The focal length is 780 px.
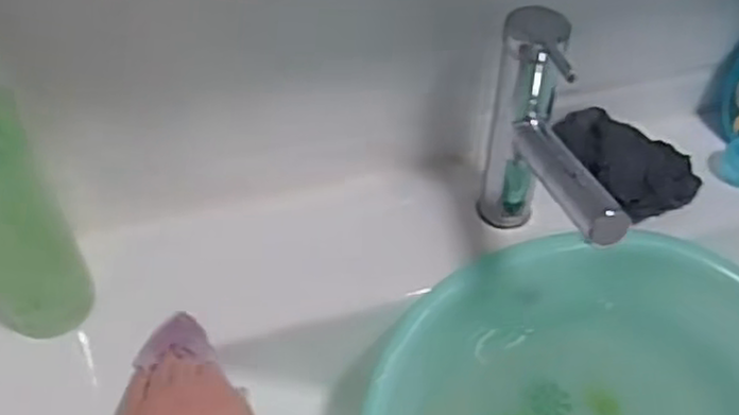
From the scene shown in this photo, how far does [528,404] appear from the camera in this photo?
70.4 cm

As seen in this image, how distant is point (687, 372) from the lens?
2.180 ft

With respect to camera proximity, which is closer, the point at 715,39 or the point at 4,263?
the point at 4,263

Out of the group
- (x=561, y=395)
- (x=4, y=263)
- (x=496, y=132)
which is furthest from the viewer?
(x=561, y=395)

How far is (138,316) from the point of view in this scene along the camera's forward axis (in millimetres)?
672

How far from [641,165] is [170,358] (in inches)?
16.27

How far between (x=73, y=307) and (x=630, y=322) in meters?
0.47

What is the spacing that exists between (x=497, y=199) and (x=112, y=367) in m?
0.37

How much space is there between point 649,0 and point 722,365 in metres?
0.32

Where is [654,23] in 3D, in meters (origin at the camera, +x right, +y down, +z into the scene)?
(0.258, -0.166, 0.694)

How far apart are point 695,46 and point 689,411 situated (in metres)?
0.33

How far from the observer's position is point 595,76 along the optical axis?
719mm

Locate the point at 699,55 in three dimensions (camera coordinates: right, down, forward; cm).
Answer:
(31.3, -14.4, 72.6)

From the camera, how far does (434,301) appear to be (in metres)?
0.63

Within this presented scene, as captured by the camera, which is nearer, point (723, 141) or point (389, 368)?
point (389, 368)

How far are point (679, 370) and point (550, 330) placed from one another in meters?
0.12

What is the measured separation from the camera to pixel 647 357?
2.243 feet

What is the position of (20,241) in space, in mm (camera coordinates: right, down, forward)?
(-242, 24, 548)

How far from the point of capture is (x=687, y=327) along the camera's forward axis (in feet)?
2.17

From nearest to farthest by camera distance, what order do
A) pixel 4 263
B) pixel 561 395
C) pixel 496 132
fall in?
pixel 4 263 → pixel 496 132 → pixel 561 395

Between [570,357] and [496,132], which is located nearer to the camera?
[496,132]

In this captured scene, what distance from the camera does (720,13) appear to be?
697mm

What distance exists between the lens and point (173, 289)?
2.207 ft
